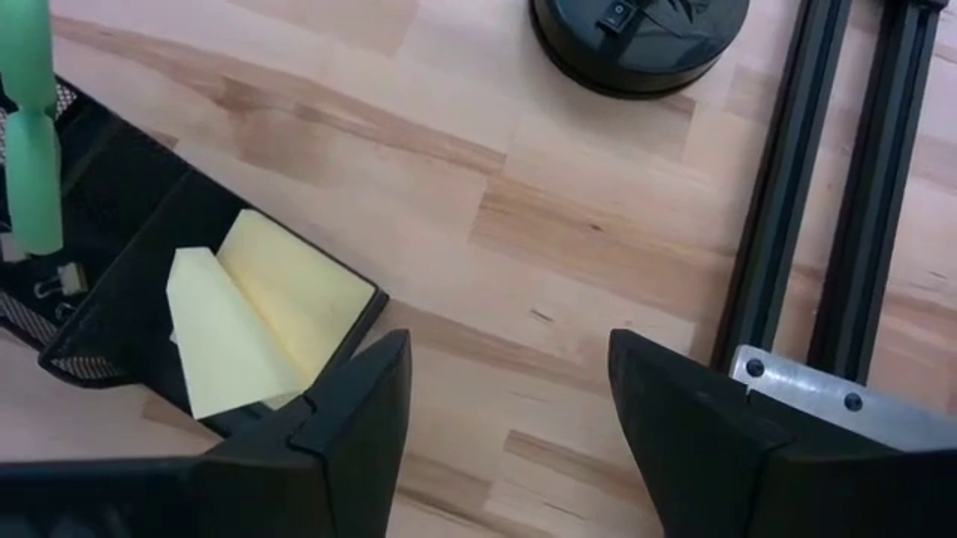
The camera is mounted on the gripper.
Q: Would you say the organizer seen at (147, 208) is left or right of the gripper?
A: Left.
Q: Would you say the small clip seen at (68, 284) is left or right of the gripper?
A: Left.
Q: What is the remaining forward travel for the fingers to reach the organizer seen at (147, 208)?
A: Approx. 4.4 in.
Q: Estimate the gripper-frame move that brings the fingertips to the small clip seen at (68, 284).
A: Left: 8.7 in / down: 1.6 in / forward: 5.2 in.
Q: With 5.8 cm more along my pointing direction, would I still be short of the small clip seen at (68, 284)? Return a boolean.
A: True
